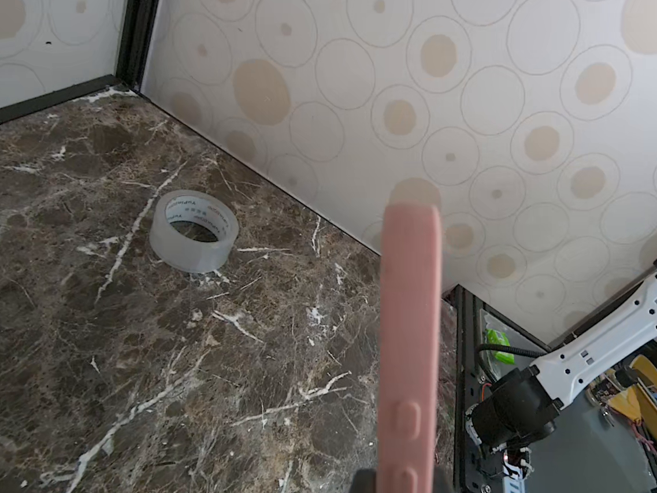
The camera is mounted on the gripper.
[request] what is distance of the spot at pixel 271,339 to the camera
[inches] Number only.
[reply] 20.4
[request] Is it more than 60 inches from the camera to the spot at pixel 509,179?
[reply] no
[request] Estimate, in the real 3D scene, the distance from the spot at pixel 121,133 to the spot at pixel 596,445. [inches] Number only.
[reply] 38.6
[request] How far away does the spot at pixel 100,221 sit from the point where this was shot, in inches? Number only.
[reply] 20.8
[request] Report the depth value at the spot at pixel 626,241. [inches] Number only.
[reply] 25.8
[request] Is the spot at pixel 596,445 at less than 40 inches from the camera?
[reply] yes
[request] i need the depth for the spot at pixel 363,108
[inches] Number only.
[reply] 27.3
[request] Estimate how far the spot at pixel 100,221 lies from the spot at pixel 626,241 in the physical scene. [inches] Number only.
[reply] 33.4
